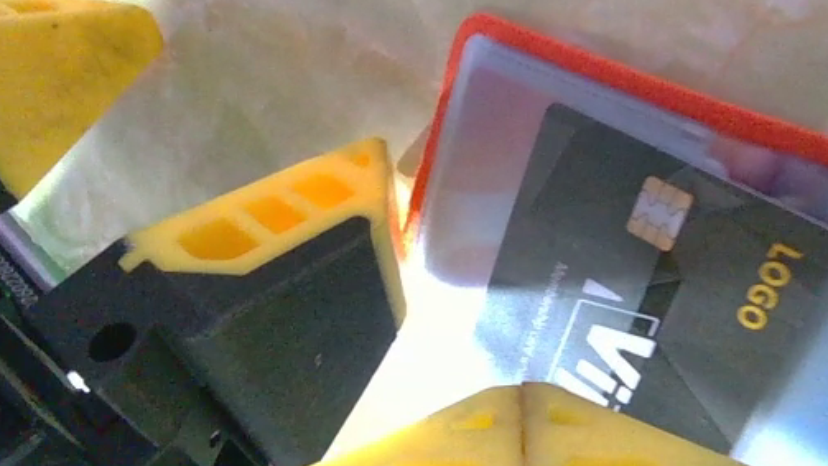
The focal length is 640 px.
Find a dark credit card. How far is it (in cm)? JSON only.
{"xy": [654, 288], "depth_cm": 12.1}
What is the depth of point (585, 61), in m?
0.123
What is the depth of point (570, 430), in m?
0.076
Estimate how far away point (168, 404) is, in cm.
9.5
